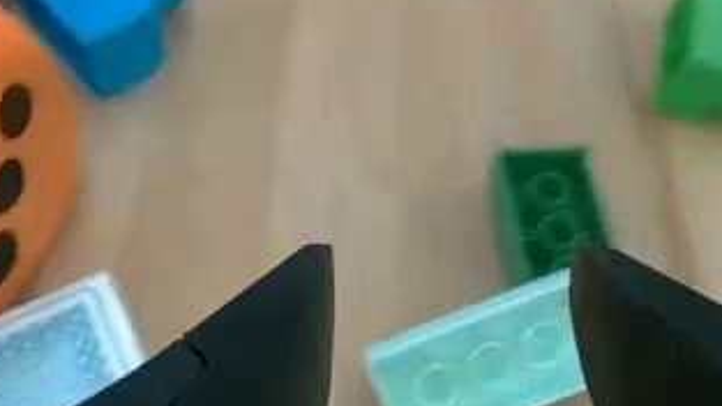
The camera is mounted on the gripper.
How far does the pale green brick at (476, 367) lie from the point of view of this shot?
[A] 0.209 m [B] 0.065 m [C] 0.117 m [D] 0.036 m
[A]

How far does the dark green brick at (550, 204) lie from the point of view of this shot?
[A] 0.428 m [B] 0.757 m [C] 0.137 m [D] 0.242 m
[D]

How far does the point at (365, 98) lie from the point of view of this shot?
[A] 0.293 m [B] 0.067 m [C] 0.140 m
[A]

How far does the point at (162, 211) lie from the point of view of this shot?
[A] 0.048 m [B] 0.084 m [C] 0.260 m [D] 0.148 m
[C]

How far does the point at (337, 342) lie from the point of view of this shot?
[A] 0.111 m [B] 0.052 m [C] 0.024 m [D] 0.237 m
[D]

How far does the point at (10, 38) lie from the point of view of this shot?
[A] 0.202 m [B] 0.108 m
[A]

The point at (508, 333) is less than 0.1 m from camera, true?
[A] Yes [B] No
[B]

